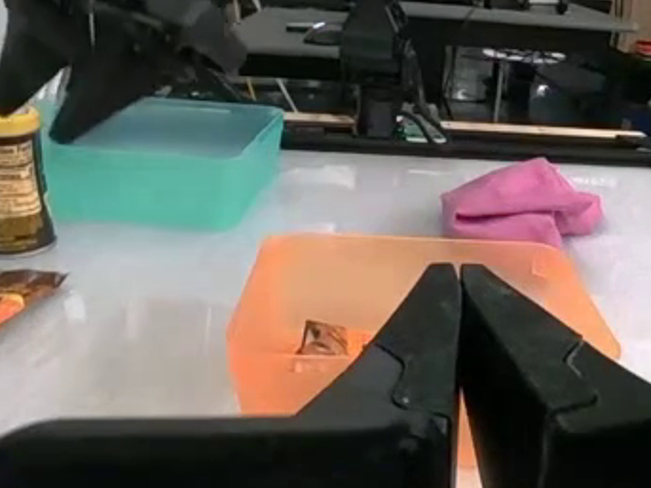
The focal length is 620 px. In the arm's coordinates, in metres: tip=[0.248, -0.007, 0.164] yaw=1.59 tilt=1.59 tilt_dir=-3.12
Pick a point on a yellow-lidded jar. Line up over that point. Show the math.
Yellow-lidded jar: at (2, 135)
Where the gripper would land: below the picture
Gap right in the picture ≈ -0.273 m
Gap up in the picture ≈ 0.303 m
Picture right, in the arm's axes = (cos(yaw), sin(yaw)) = (cos(1.59), sin(1.59)) = (-0.019, 1.000)
Picture up, in the arm's axes = (-sin(yaw), cos(yaw)) = (-1.000, -0.019)
Move = gap right × picture right + gap up × picture up = -0.273 × (-0.019, 1.000) + 0.303 × (-1.000, -0.019) = (-0.298, -0.279) m
Target = tip + move = (0.248, -0.007) + (-0.298, -0.279) = (-0.050, -0.286) m
Length of the move = √((-0.298)² + (-0.279)²) = 0.408 m
Lined up before the move (within 0.02 m)? 0.408 ≥ 0.02, so no
